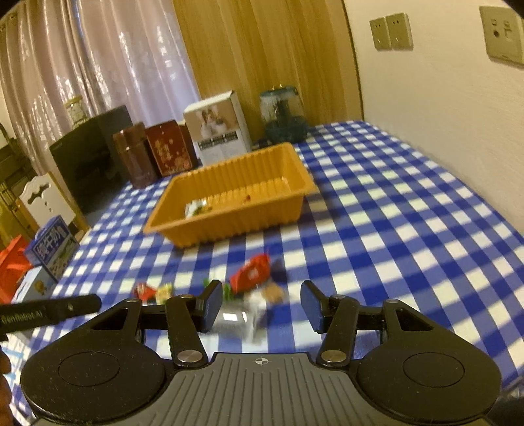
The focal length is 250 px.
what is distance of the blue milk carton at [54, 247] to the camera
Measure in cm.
Estimated at 72.6 cm.

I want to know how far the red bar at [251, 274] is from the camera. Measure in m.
The camera is 0.291 m from the red bar at [251, 274].

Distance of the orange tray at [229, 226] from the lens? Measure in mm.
Roughly 383 mm.

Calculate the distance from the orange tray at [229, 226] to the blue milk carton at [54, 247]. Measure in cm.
roughly 87.2 cm

